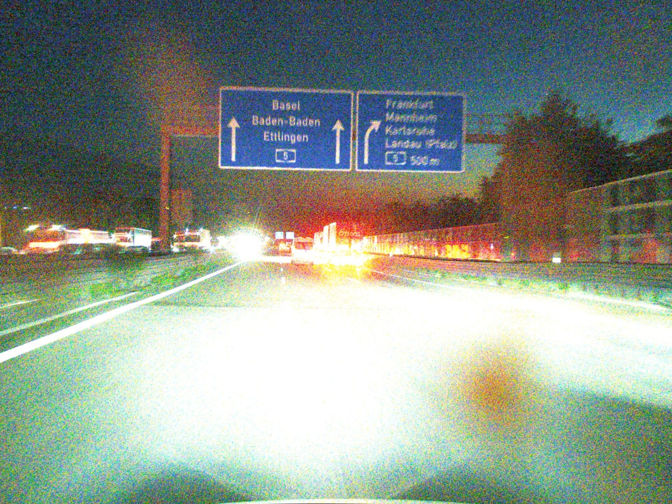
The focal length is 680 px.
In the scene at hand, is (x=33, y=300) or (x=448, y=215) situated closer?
(x=33, y=300)

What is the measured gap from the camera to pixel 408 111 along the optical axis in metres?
36.1

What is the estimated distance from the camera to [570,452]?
5.13 meters

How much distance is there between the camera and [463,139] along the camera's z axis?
3642 centimetres

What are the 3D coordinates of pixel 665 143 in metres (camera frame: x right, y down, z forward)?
(13.32, -4.20, 27.80)

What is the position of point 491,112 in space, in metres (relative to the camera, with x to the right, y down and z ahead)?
(8.34, -7.13, 36.59)

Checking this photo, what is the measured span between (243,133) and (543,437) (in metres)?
31.6

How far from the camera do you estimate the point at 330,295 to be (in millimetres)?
22296

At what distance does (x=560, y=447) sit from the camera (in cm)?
528

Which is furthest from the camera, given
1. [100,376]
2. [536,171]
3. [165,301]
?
[536,171]

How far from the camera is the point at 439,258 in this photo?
49.5 metres

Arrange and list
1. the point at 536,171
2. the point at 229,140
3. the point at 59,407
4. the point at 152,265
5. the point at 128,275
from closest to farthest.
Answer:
the point at 59,407 → the point at 128,275 → the point at 152,265 → the point at 229,140 → the point at 536,171

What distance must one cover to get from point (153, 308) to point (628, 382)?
37.5 ft

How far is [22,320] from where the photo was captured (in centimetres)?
1257

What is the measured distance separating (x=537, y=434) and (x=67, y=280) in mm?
12783

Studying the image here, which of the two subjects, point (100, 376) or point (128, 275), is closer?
point (100, 376)

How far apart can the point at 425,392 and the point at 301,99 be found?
98.4 feet

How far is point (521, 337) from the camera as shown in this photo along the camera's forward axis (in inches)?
470

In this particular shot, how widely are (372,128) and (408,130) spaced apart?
195cm

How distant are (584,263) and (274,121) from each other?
57.2 ft

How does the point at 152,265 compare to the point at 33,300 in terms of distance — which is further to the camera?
the point at 152,265

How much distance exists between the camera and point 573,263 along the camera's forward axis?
26.8 m

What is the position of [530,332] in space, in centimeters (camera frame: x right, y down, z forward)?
(358, 141, 1262)
